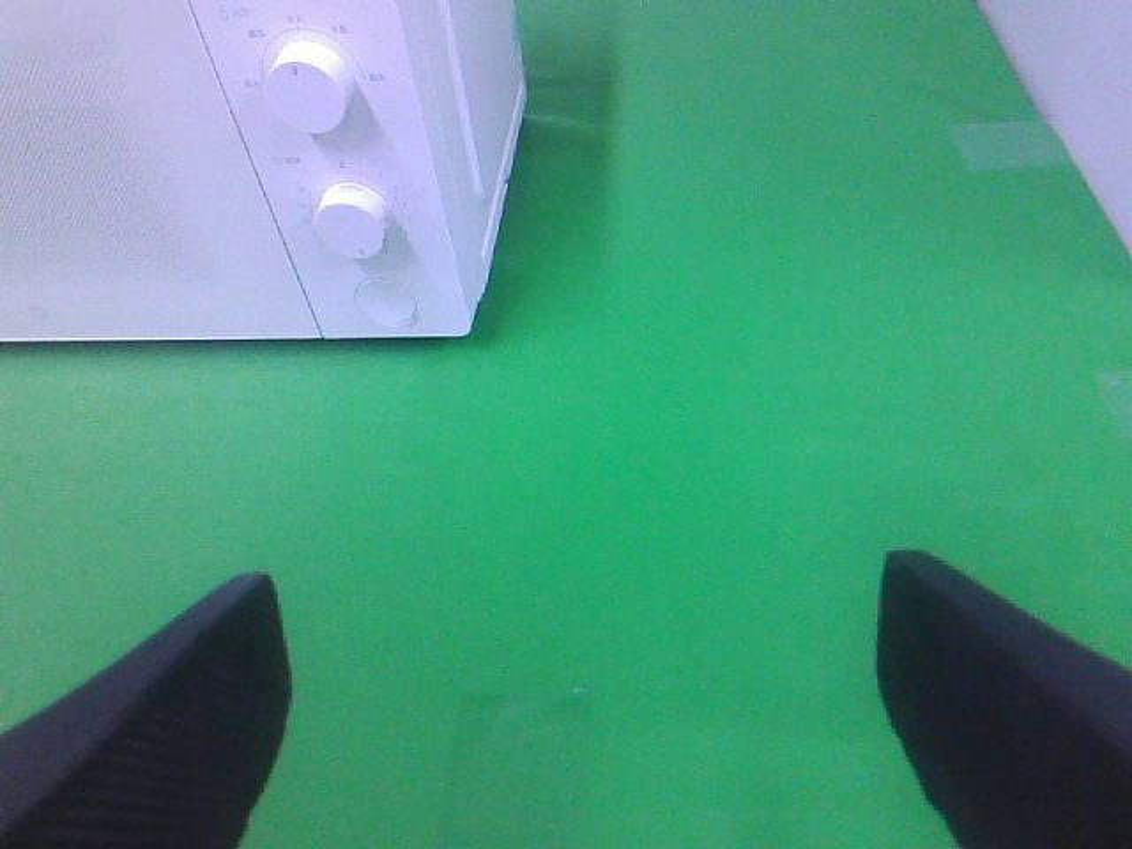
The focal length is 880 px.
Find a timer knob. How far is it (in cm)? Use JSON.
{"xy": [308, 84], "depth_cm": 39.4}
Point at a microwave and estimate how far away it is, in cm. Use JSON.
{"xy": [253, 168], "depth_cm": 44.9}
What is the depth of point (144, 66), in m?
0.412
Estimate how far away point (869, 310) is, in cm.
53.0
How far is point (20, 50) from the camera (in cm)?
41.0
